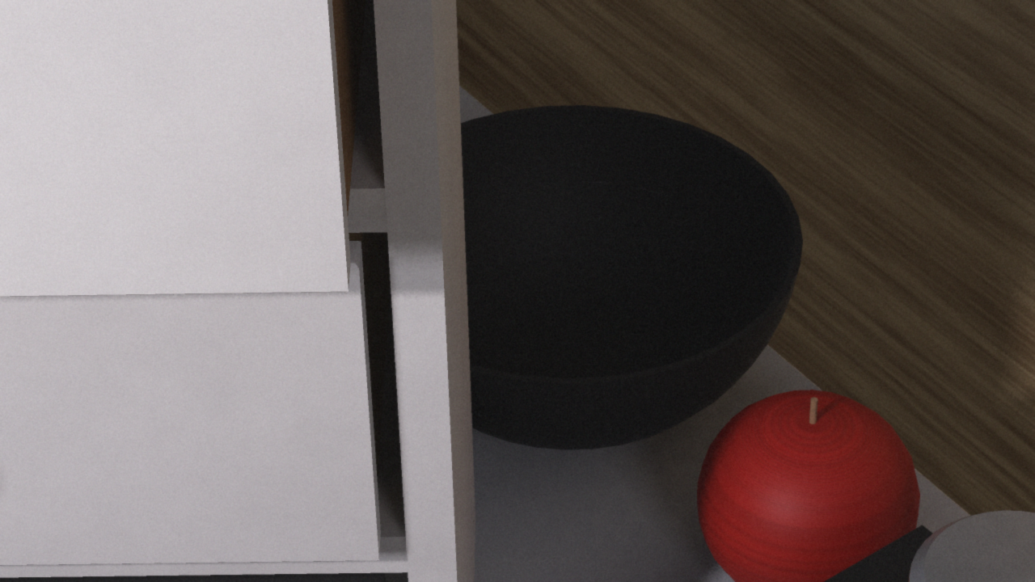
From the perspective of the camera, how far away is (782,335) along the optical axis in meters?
1.38

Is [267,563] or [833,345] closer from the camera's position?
[267,563]

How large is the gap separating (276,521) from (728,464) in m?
0.22

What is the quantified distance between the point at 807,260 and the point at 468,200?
281 mm

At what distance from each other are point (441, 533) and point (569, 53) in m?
0.69

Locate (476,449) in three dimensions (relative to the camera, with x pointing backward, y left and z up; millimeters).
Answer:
(-1050, 16, -61)

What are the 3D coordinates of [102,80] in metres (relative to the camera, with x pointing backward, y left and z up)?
(-0.648, 0.099, 0.050)

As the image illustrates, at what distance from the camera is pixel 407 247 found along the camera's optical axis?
737 mm

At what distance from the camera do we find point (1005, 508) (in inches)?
49.87

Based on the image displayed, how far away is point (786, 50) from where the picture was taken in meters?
1.28

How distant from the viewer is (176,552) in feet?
2.60

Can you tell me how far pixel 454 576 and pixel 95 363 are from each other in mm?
135

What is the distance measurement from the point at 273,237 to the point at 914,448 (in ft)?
2.27

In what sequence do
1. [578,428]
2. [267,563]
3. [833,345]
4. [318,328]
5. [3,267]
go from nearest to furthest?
[3,267]
[318,328]
[267,563]
[578,428]
[833,345]

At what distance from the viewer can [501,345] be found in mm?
1093

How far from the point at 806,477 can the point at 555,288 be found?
211 millimetres

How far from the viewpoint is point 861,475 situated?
0.94 m

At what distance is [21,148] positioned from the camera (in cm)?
66.0

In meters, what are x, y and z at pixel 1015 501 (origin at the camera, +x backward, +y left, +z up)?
(-1.258, -0.231, -0.098)

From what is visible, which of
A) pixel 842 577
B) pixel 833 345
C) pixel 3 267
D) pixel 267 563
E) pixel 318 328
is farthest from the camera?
pixel 833 345

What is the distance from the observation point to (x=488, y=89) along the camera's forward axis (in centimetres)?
156.1

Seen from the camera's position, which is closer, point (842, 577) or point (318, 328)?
point (318, 328)

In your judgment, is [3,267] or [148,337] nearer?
[3,267]
